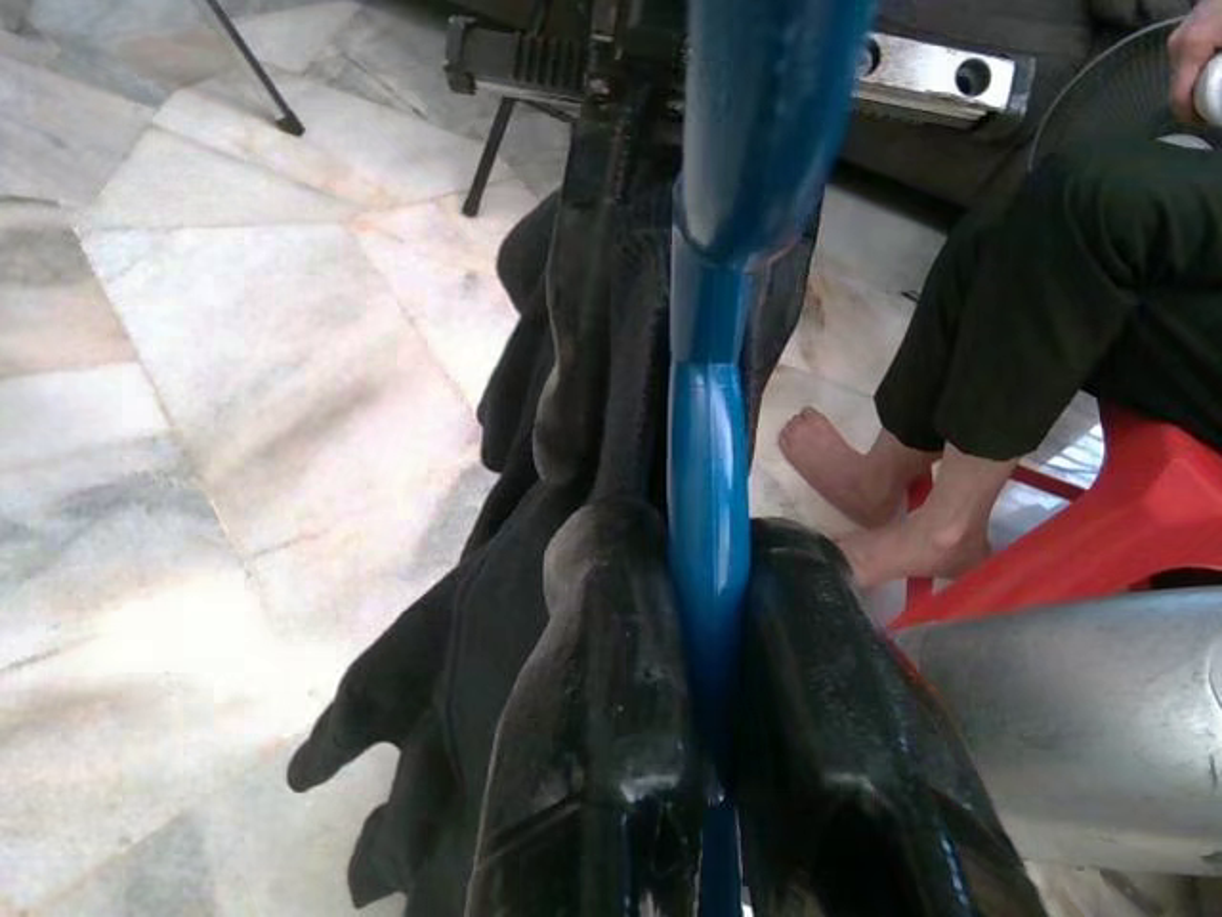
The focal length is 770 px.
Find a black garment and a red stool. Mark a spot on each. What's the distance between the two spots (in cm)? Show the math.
Black garment: at (1089, 287), depth ≈ 64.1 cm
Red stool: at (1148, 520), depth ≈ 67.7 cm
Gap in the image plane ≈ 21.0 cm
Depth gap = 67.7 - 64.1 = 3.6 cm
Straight-line distance = sqrt(gap in the image plane^2 + depth gap^2) = sqrt(21.0^2 + 3.6^2) = 21.3 cm
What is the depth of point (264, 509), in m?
0.849
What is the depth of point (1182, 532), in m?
0.664
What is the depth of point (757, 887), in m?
0.065
